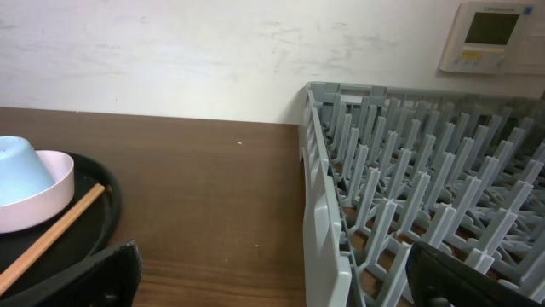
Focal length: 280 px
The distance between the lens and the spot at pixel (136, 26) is 53.4 cm.
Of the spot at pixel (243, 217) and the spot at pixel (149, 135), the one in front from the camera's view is the spot at pixel (243, 217).
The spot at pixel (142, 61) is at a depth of 56.6 cm.
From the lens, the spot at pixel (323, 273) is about 21.0 cm away.
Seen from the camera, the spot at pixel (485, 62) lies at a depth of 54.8 cm.
